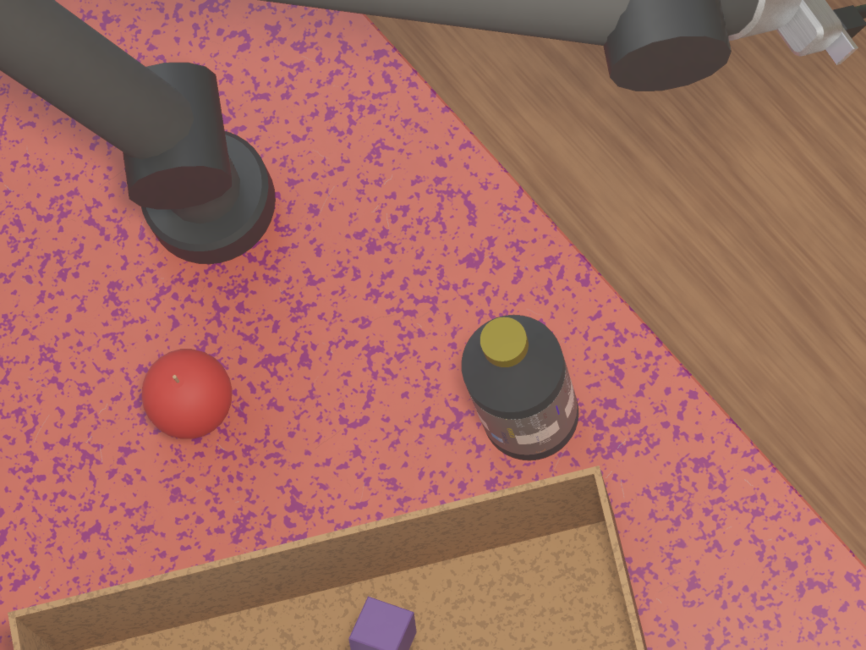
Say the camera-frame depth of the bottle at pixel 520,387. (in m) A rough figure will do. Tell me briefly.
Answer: Somewhere near 1.9 m.
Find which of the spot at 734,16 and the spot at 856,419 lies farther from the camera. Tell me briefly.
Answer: Probably the spot at 856,419.
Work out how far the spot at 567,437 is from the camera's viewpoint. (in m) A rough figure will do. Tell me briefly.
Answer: Somewhere near 2.0 m.
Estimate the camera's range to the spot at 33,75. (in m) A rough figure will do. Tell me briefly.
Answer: Somewhere near 1.8 m.
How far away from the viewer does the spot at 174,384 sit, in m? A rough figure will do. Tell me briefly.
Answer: Roughly 2.0 m.
